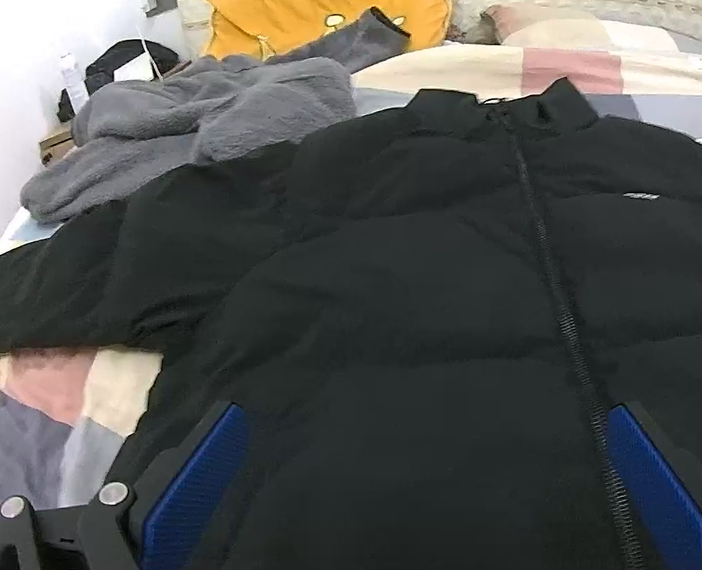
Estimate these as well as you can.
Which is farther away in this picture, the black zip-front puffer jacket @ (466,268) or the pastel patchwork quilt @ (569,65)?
pastel patchwork quilt
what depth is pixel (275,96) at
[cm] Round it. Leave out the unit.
48
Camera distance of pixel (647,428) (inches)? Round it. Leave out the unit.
3
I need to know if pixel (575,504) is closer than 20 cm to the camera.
yes
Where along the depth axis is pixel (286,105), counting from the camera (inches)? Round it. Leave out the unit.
19
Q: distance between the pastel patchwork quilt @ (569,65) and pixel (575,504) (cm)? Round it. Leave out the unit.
68
